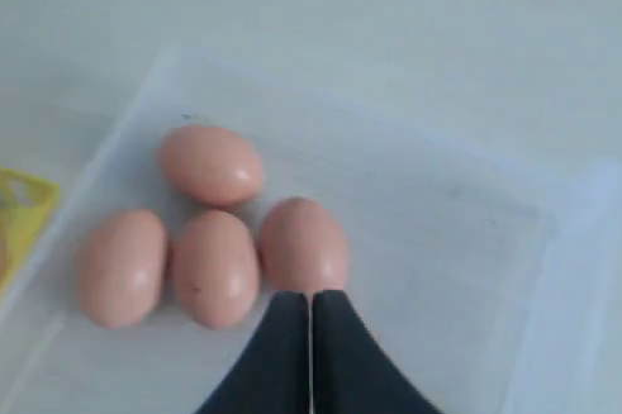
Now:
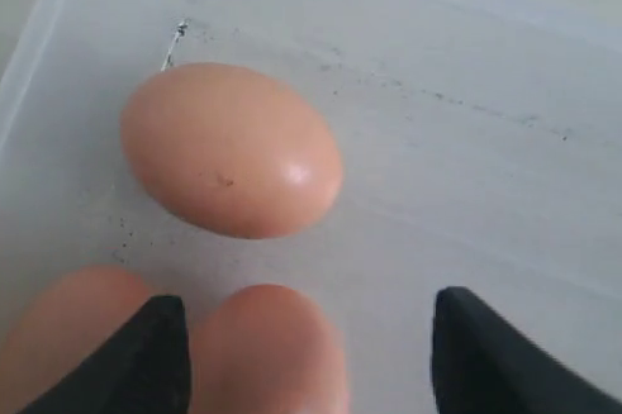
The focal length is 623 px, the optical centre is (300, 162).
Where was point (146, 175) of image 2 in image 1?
[167, 173]
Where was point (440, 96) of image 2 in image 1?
[315, 161]
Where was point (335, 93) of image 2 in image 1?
[261, 156]
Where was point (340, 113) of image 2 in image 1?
[263, 166]
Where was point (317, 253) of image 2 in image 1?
[246, 235]
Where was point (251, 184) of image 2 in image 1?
[219, 178]
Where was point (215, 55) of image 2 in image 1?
[199, 133]
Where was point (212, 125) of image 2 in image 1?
[203, 150]
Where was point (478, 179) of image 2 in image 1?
[333, 202]
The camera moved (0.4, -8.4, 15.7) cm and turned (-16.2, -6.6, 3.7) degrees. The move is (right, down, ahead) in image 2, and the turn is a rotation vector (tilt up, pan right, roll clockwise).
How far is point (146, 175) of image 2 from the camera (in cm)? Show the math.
Same point in image 1: (167, 173)
Lens distortion: small
Without the rotation = (167, 173) rotated by (16.2, 6.6, -3.7) degrees = (233, 1)
Parallax in y = 1 - 175 = -174 px
Pixels from centre = 1 - 162 = -161 px
Depth = (focal length * move down - pixels from centre * move ahead) / parallax = (623 * (-8.4) - (-161) * 15.7) / (-174) = (-5233.2 - (-2527.7)) / (-174) = -2705.5 / (-174) = 15.5 cm
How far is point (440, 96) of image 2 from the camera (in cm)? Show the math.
Same point in image 1: (315, 161)
Lens distortion: small
Without the rotation = (315, 161) rotated by (16.2, 6.6, -3.7) degrees = (384, -25)
Parallax in y = -25 - 96 = -121 px
Pixels from centre = -25 - 162 = -187 px
Depth = (focal length * move down - pixels from centre * move ahead) / parallax = (623 * (-8.4) - (-187) * 15.7) / (-121) = (-5233.2 - (-2935.9)) / (-121) = -2297.3 / (-121) = 19.0 cm
